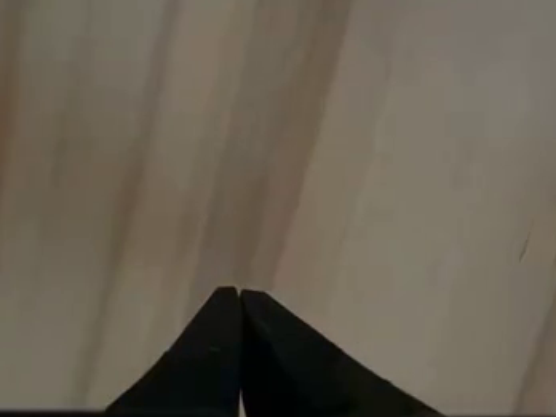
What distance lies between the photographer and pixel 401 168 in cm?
17.2

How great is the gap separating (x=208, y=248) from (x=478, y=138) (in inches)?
3.83

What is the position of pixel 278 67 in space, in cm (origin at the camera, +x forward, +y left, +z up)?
(14.9, 0.0, 4.0)

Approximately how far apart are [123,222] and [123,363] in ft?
0.137

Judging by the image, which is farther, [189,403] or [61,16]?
[61,16]

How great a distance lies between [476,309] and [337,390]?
0.145 m

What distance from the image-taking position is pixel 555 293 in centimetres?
20.9

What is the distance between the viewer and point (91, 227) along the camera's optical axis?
135 mm

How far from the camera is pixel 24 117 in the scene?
0.405 ft

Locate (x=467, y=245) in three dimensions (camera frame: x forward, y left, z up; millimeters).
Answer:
(188, -64, -13)

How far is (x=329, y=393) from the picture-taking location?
0.212 ft

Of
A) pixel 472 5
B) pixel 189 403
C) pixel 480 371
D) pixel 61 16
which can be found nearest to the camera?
pixel 189 403

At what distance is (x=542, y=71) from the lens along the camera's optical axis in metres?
0.188

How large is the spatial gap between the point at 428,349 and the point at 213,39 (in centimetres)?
12.8

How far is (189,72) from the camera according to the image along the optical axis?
0.139m

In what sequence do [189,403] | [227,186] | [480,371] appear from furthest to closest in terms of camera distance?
1. [480,371]
2. [227,186]
3. [189,403]

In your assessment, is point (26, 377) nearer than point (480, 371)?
Yes

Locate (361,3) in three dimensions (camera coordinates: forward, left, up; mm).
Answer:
(156, -23, 59)

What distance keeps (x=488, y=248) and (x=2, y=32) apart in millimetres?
167

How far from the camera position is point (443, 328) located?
0.190 meters

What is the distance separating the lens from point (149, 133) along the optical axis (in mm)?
137

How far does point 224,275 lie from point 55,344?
0.171 feet

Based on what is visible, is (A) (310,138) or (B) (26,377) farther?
(A) (310,138)
